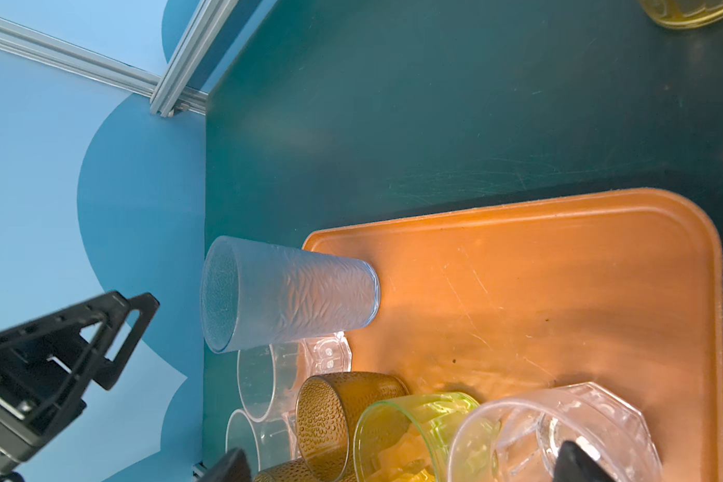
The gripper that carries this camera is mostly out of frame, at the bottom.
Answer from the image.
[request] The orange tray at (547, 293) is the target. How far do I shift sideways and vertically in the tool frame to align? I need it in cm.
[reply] 10 right; 3 down
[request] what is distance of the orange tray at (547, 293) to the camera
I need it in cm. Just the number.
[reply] 23
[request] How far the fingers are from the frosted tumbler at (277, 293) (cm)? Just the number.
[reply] 19
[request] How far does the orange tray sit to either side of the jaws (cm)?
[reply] 10 right
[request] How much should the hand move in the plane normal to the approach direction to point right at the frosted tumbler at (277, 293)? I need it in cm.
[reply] 8 left; 5 down
